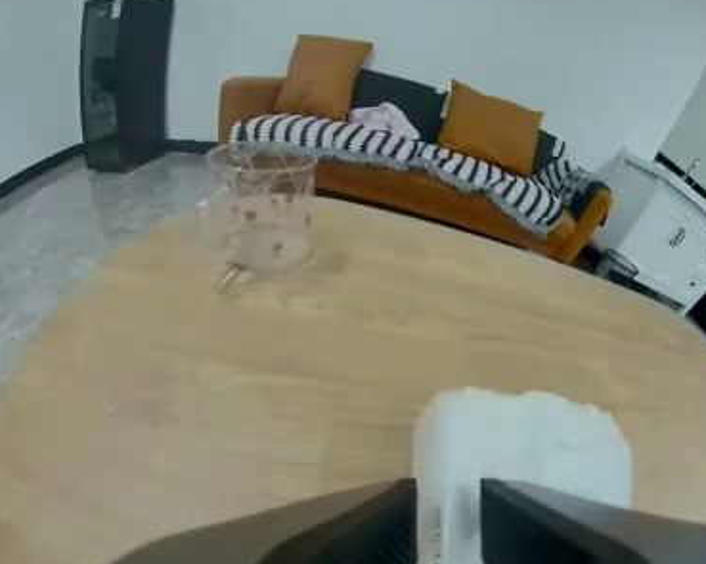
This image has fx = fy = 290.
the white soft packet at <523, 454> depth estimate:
9.1 cm.
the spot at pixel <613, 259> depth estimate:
115.2 cm.
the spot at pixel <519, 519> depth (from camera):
5.6 cm.
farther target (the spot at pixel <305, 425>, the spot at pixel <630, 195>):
The spot at pixel <630, 195>.
